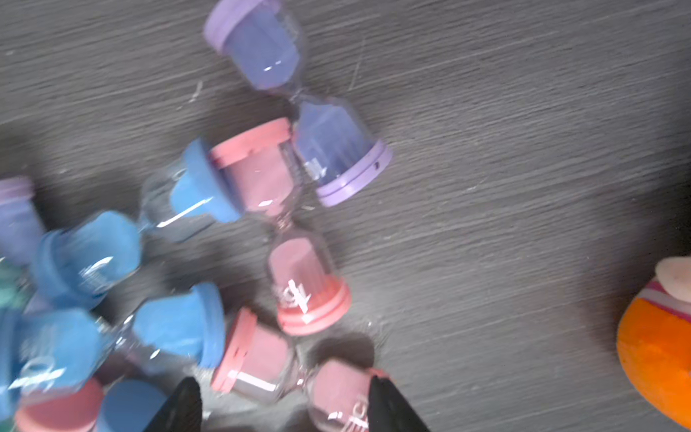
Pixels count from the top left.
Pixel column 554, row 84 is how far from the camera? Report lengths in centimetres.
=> 21.4
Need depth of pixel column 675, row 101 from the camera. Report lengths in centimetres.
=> 22.9
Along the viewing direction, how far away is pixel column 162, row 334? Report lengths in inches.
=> 6.7
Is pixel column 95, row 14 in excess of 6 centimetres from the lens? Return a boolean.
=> True
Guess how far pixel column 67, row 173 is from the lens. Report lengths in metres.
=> 0.173
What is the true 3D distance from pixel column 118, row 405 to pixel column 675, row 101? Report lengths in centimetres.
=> 36.9
